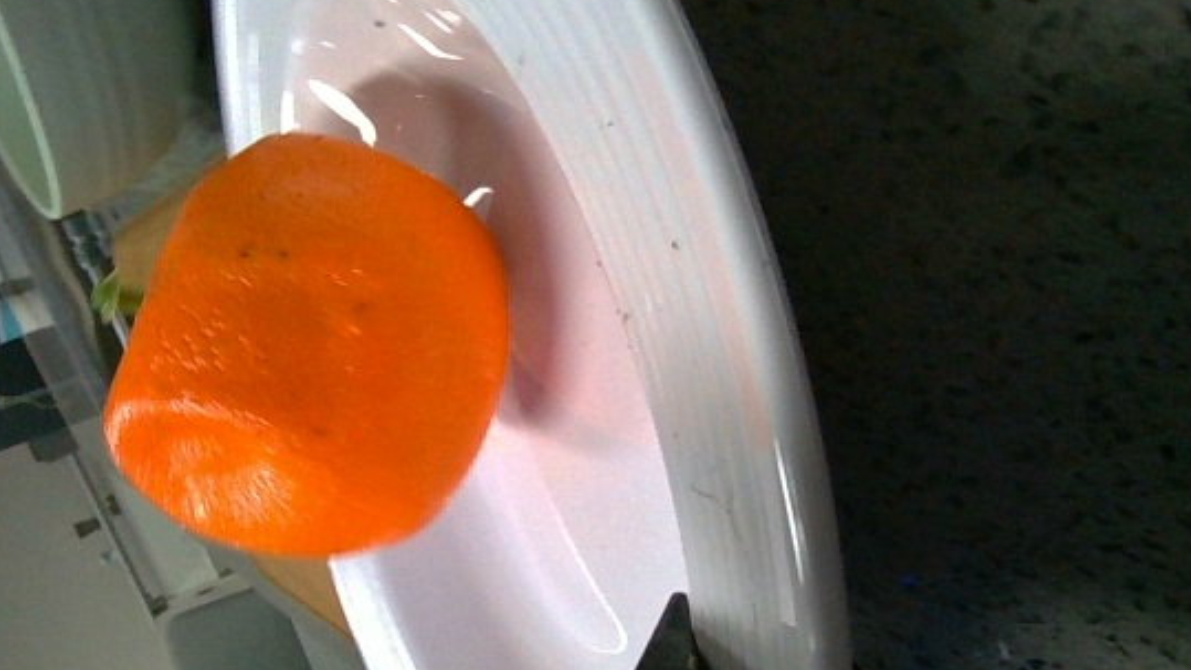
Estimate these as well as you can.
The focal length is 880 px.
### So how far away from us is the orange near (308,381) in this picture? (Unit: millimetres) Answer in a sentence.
The orange near (308,381) has a depth from the camera of 126mm.

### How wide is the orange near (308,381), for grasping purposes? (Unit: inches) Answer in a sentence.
The real-world width of the orange near (308,381) is close to 2.2in.

